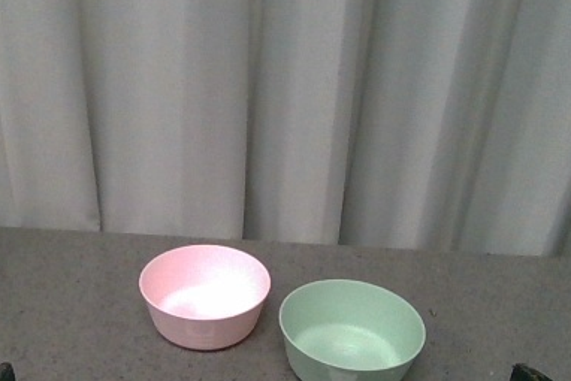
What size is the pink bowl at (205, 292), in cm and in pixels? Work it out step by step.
Real size ≈ 11.2 cm
Edge pixels: (144, 298), (265, 298)
Size in pixels = 265 - 144 = 121 px
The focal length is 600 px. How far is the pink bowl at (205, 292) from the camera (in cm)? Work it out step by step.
Distance = focal length · real size / size in pixels = 600 · 11.2 / 121 = 55.5 cm
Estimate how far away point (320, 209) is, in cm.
67.3
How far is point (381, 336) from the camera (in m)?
0.53
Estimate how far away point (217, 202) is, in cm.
68.2
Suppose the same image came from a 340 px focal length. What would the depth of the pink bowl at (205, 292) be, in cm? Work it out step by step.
Distance = focal length · real size / size in pixels = 340 · 11.2 / 121 = 31.5 cm
